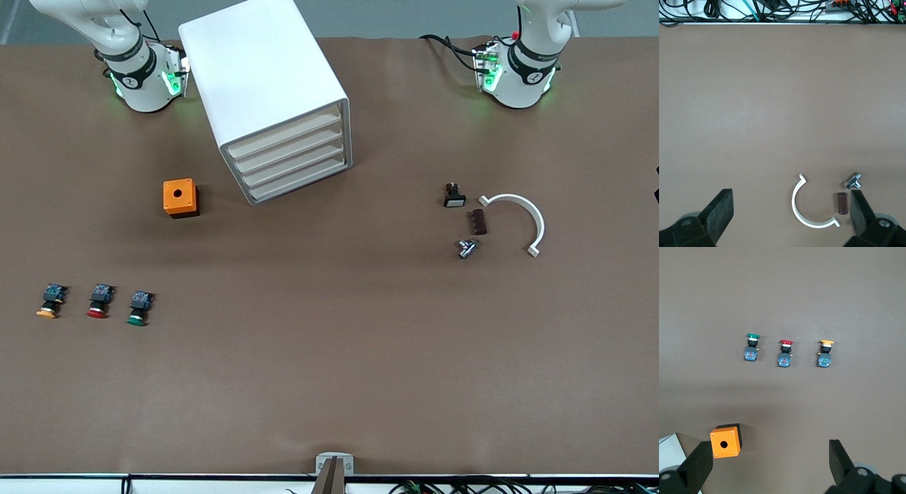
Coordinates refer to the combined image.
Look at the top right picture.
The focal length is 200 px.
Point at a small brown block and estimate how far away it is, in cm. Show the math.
Location: (842, 203)
Edge pixels: (842, 192), (843, 214)
Size in pixels = √((843 − 842)² + (214 − 192)²) = 22 px
True size ≈ 6.7 cm
Depth = focal length × true size / size in pixels = 200 × 6.7 / 22 = 60.9 cm
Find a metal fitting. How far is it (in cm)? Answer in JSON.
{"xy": [853, 181], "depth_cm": 62.2}
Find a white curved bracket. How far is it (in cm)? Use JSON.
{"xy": [797, 211], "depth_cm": 62.6}
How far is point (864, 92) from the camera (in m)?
0.647
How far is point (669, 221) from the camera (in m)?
0.640
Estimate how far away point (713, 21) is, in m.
0.653
